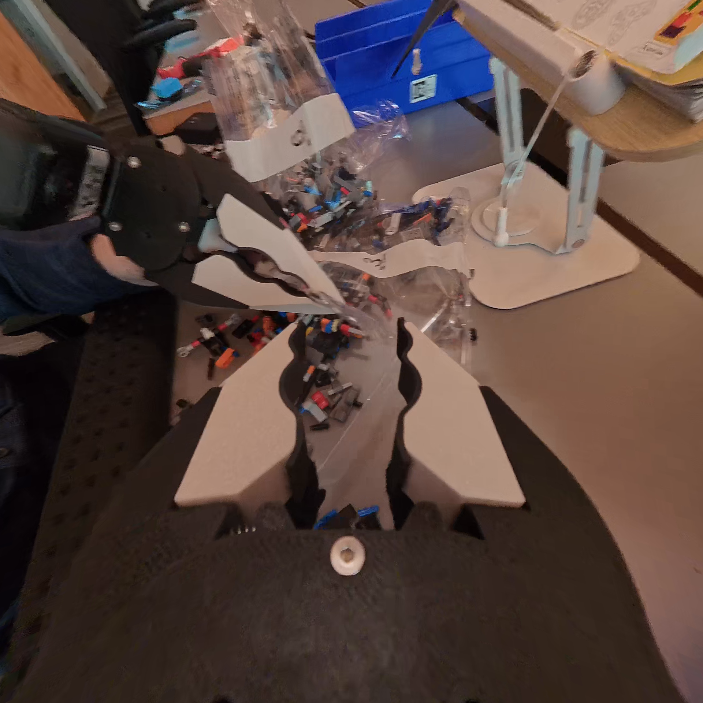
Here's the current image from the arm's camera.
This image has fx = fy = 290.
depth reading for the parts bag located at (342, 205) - 36.5 centimeters
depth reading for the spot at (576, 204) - 25.0 centimeters
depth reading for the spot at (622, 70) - 14.6 centimeters
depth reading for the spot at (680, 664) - 16.1 centimeters
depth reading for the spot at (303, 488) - 22.5 centimeters
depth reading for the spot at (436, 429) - 7.8 centimeters
